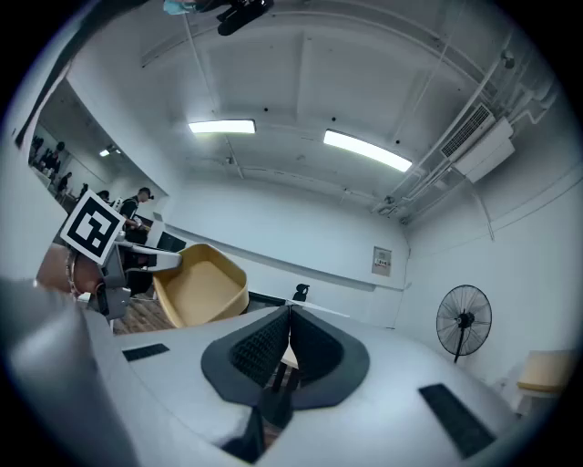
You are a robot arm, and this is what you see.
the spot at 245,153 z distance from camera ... 2.65 m
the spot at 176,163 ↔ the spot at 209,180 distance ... 0.95 m
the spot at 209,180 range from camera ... 3.03 m
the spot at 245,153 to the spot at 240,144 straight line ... 0.24 m
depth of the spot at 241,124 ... 1.54 m
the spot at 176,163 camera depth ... 2.51 m
